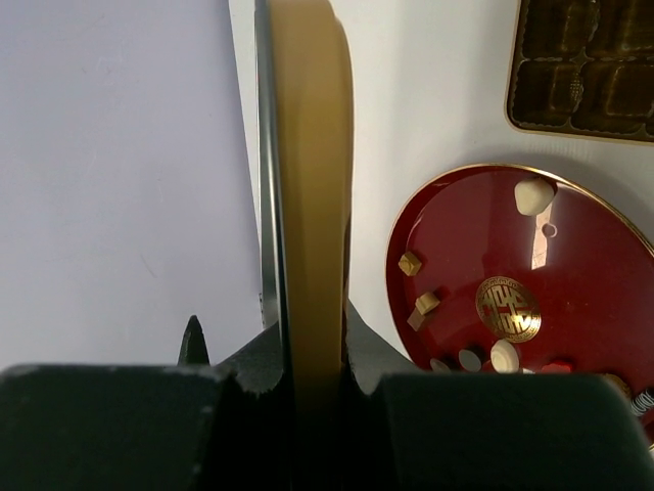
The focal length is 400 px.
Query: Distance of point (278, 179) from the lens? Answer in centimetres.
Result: ~6.6 centimetres
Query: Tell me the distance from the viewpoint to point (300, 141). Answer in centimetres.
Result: ~6.4 centimetres
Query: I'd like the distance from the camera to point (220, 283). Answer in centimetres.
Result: ~85.1 centimetres
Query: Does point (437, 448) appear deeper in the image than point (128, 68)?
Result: no
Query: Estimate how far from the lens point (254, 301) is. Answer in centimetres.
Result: ~91.8 centimetres
